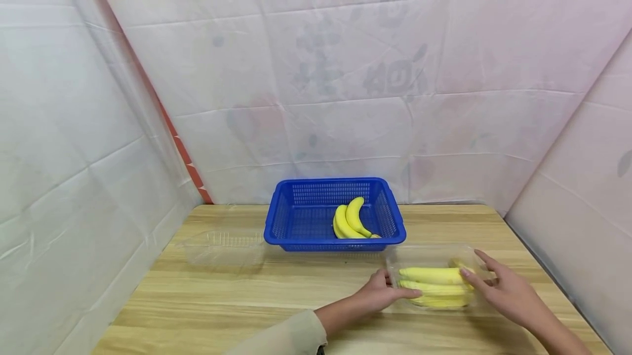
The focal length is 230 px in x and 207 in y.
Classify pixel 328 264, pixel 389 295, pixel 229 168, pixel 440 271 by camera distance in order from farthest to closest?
pixel 229 168 > pixel 328 264 > pixel 440 271 > pixel 389 295

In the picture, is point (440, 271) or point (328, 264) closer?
point (440, 271)

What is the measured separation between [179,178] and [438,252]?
79.3 centimetres

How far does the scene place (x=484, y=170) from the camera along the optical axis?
25.72 inches

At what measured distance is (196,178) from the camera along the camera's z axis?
0.754 meters

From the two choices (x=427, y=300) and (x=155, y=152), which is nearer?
(x=427, y=300)

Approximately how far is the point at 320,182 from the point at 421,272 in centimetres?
39.4

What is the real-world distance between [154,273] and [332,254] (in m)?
0.474

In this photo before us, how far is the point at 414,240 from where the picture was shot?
0.629 meters

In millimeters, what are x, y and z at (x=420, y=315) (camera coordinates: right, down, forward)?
(234, 325, 487)

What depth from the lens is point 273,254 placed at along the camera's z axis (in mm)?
627

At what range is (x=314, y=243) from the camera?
566 mm

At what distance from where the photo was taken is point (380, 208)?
688 mm

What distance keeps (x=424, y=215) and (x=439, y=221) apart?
4.5 centimetres

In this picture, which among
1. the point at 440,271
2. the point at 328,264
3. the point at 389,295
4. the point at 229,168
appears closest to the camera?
the point at 389,295

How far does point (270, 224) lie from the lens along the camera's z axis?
598 mm

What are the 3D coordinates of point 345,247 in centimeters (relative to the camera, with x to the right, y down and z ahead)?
(8.8, 19.6, 58.0)

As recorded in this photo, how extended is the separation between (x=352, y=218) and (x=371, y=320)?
26.2 centimetres

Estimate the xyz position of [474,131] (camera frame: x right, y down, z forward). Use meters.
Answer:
(0.422, -0.133, 0.593)

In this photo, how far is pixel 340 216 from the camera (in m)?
0.661

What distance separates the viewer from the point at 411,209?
733 millimetres

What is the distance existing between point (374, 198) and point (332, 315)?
0.426 meters

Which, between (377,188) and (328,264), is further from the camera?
(377,188)
